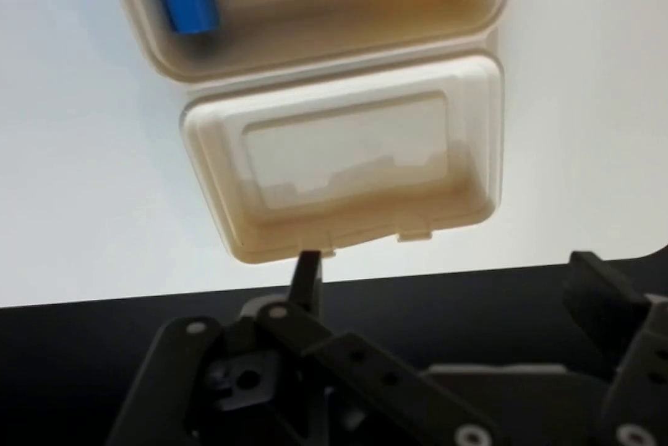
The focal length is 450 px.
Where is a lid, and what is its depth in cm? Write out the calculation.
Position in the image: (349, 160)
Endpoints: (202, 187), (501, 137)
Size in the image = √((501 - 202)² + (187 - 137)²) = 303 px
True size ≈ 23.0 cm
Depth = focal length × true size / size in the image = 450 × 23.0 / 303 = 34.2 cm
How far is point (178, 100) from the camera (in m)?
0.344
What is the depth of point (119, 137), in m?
0.354
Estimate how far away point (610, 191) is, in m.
0.431
